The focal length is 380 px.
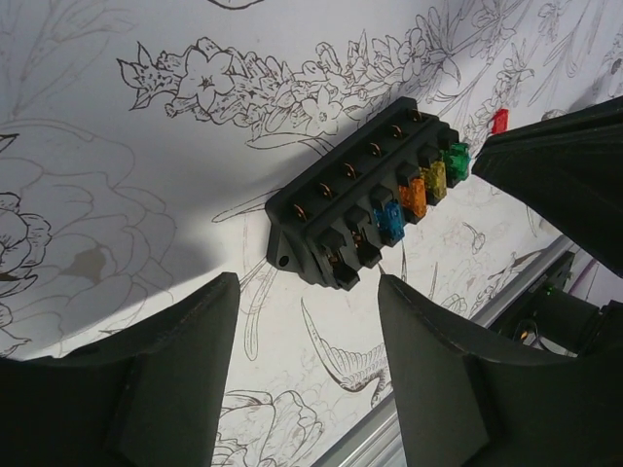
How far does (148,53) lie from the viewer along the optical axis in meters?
0.11

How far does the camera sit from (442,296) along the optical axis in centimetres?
31.5

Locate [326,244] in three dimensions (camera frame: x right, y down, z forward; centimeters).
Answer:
(0.6, 0.4, 15.1)

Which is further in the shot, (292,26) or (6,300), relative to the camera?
(292,26)

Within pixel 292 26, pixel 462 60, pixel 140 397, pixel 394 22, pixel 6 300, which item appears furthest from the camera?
pixel 462 60

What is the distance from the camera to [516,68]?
0.832 ft

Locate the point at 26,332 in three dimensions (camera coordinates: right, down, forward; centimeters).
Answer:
(-9.1, 3.1, 12.1)

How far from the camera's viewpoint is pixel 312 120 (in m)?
0.16

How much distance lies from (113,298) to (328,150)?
0.11m

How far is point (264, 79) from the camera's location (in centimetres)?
14.0

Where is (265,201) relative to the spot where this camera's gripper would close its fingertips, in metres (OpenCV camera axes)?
(-0.014, -0.032, 0.012)

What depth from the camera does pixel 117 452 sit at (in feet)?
0.21

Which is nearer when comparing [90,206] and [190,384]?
[190,384]

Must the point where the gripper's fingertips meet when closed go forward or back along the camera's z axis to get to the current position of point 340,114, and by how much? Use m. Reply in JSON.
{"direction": "forward", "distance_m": 0.020}

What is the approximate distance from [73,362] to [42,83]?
0.08m

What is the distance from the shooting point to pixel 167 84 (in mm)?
120

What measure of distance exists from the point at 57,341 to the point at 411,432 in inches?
4.61

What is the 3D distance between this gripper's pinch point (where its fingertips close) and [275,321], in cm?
5.3

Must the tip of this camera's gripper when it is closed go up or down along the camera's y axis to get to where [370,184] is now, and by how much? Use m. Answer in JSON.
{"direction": "up", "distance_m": 0.039}

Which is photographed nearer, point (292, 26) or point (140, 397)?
point (140, 397)

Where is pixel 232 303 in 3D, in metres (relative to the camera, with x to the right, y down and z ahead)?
(-0.028, 0.024, 0.134)

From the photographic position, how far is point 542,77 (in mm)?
284

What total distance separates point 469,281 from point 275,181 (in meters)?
0.25

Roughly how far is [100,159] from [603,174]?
0.18 metres

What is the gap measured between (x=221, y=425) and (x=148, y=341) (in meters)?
0.14

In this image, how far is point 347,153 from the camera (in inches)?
6.74

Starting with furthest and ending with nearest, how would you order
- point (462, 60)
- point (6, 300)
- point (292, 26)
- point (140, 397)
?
1. point (462, 60)
2. point (292, 26)
3. point (6, 300)
4. point (140, 397)
